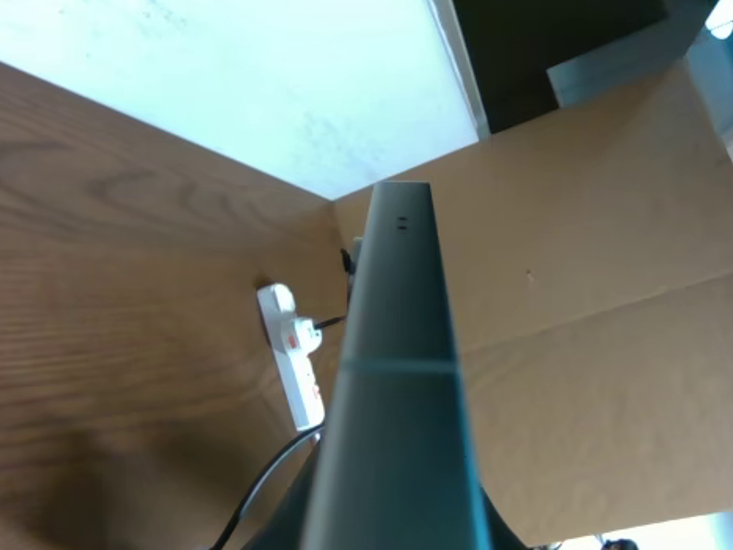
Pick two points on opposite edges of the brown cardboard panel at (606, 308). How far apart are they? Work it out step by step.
True span: about 79.6 cm
Opposite edges: (534, 121), (686, 515)
Apparent span = sqrt((686 - 534)^2 + (515 - 121)^2) = 422 px
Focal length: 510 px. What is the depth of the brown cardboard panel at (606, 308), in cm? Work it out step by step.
Distance from the camera = focal length * true span / apparent span = 510 * 79.6 / 422 = 96.2 cm
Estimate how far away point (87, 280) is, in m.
0.451
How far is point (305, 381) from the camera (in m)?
0.722
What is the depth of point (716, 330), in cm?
92.0
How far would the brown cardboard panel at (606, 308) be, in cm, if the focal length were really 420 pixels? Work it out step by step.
Distance from the camera = focal length * true span / apparent span = 420 * 79.6 / 422 = 79.2 cm
